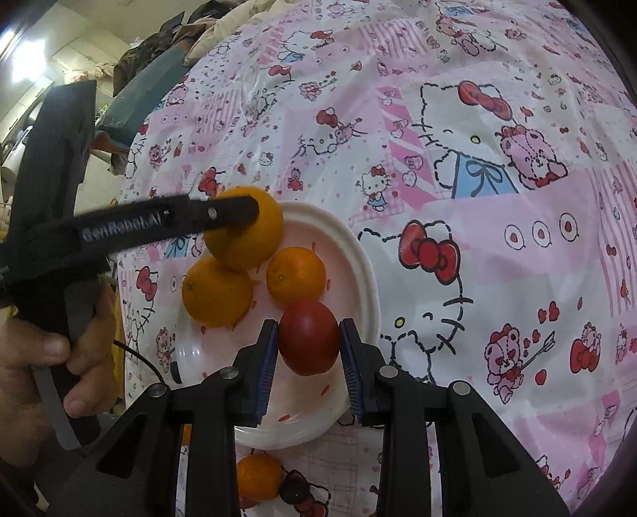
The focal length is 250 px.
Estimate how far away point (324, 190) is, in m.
0.202
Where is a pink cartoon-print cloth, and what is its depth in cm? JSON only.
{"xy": [469, 137], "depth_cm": 14.2}
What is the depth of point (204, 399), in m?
0.060
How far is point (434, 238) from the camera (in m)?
0.140
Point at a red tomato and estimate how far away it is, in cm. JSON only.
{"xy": [308, 327], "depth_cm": 10.9}
